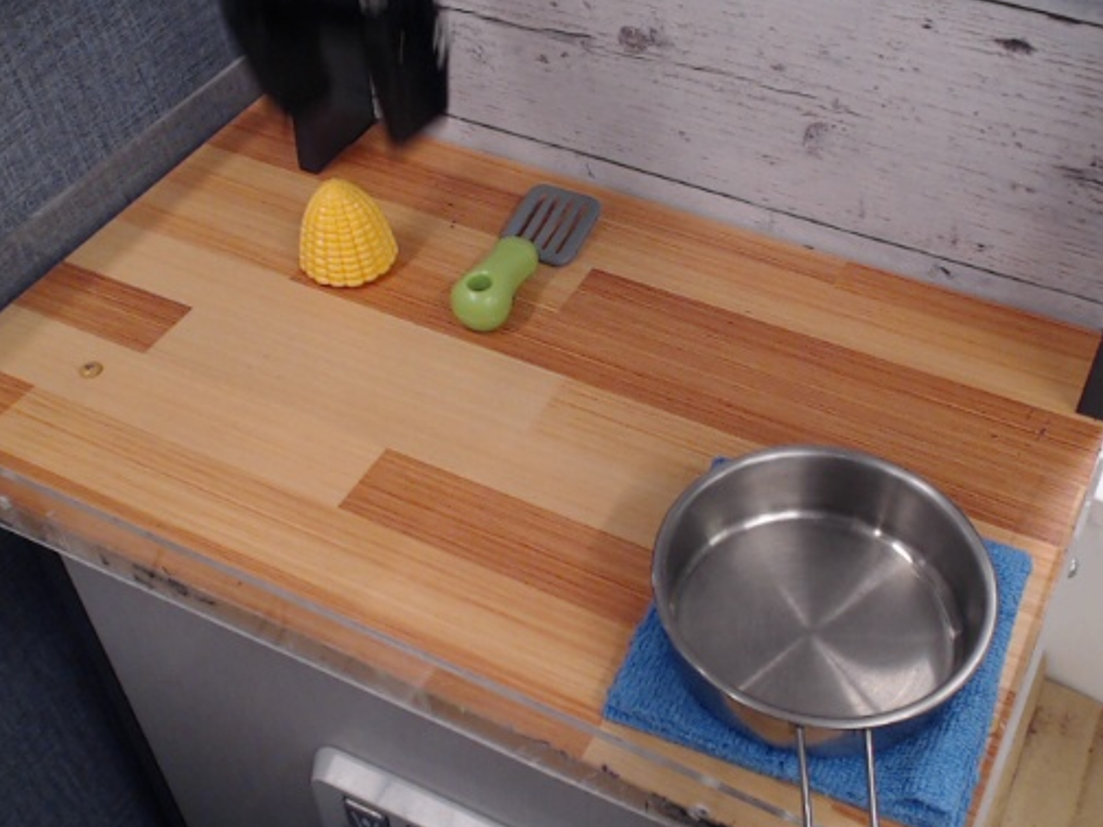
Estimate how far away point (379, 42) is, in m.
0.433
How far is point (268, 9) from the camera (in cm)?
47.2
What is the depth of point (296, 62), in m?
0.491
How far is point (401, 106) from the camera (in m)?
0.450
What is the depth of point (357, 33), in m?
0.437
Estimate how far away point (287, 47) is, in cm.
48.5
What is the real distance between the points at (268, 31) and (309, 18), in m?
0.023
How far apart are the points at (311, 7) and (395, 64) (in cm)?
4.5
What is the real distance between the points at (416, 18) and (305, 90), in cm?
8.4
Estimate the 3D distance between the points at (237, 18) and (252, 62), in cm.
1.7
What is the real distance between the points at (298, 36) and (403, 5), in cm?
7.4
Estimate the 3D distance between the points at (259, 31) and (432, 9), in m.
0.077
